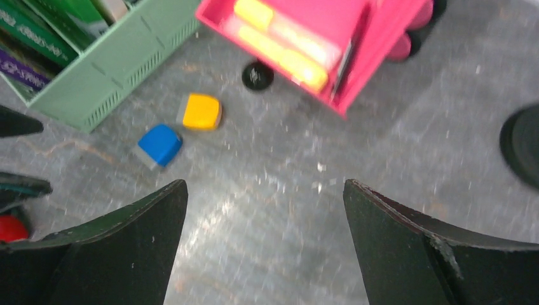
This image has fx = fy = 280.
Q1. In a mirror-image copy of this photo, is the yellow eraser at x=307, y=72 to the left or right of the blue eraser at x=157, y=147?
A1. Left.

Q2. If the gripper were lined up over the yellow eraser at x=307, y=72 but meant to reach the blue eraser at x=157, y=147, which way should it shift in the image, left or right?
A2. Left.

